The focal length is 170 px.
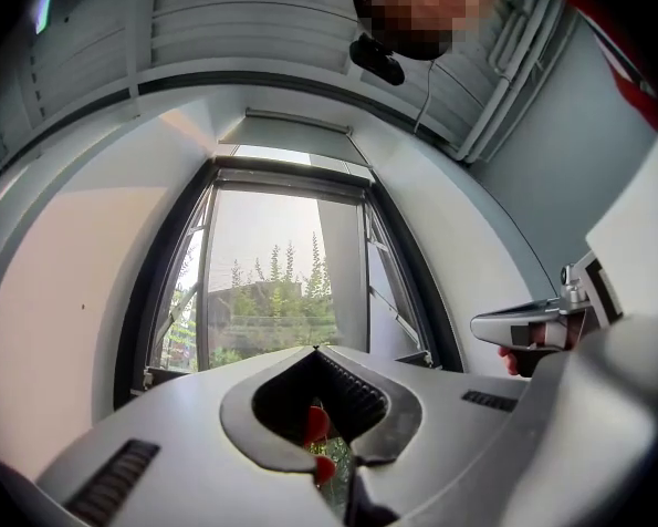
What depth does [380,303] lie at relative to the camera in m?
0.66

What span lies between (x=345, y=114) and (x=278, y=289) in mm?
1231

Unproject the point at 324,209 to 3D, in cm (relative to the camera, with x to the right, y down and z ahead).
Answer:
(-1.9, -24.7, 74.7)

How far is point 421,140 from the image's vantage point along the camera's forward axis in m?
1.31

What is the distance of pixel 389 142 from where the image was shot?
648mm

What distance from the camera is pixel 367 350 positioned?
0.68 meters

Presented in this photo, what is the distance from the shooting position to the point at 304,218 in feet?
2.32

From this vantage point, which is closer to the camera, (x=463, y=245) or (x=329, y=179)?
(x=463, y=245)

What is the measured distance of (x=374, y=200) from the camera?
2.279 ft

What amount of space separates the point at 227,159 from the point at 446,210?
2.609 ft

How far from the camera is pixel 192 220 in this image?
40.6 cm

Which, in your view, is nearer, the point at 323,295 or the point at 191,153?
the point at 191,153

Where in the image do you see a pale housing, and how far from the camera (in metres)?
[290,123], 0.886 metres

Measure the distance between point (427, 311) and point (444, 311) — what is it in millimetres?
47

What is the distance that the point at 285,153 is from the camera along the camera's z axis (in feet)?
2.10

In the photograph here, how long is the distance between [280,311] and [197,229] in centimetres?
42.8

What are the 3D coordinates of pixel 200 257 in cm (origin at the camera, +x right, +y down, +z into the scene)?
(-46.4, -2.2, 51.2)
